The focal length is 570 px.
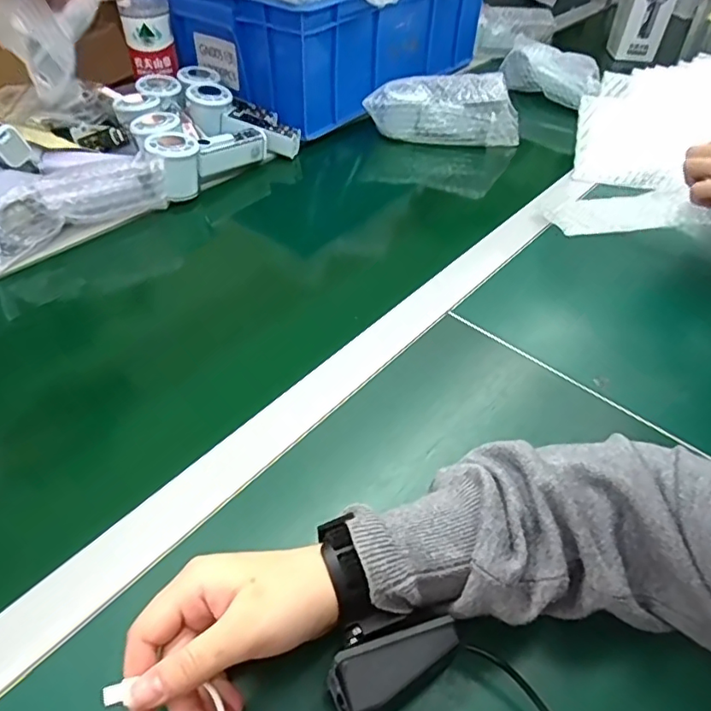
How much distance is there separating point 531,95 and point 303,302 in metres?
0.512

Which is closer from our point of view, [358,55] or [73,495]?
[358,55]

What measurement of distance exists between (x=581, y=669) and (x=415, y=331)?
41.7 centimetres

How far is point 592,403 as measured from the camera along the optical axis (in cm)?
46.5

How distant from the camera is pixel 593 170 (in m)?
0.715

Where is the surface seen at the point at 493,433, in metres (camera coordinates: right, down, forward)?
(0.106, 0.060, 0.438)

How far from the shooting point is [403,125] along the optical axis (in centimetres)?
77.9

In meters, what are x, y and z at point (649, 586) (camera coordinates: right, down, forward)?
(0.167, 0.131, 0.322)

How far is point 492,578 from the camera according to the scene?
29.0cm

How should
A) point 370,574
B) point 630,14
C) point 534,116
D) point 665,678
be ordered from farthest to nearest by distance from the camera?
point 630,14, point 534,116, point 665,678, point 370,574

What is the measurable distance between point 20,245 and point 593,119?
684 mm

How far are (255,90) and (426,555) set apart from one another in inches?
26.78

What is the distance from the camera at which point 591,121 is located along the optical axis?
2.393 ft

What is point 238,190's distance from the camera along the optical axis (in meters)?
0.723

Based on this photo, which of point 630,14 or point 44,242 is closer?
point 44,242

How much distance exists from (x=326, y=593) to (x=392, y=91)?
685 mm

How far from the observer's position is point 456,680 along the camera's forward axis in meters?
0.312

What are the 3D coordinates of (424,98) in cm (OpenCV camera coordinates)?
(9.2, -34.5, 76.4)

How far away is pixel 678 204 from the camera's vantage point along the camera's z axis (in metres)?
0.575

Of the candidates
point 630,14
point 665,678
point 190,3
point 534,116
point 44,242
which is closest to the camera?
point 665,678

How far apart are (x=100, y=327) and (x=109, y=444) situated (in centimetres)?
21.3

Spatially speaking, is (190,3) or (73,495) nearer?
(190,3)

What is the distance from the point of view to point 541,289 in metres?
0.568
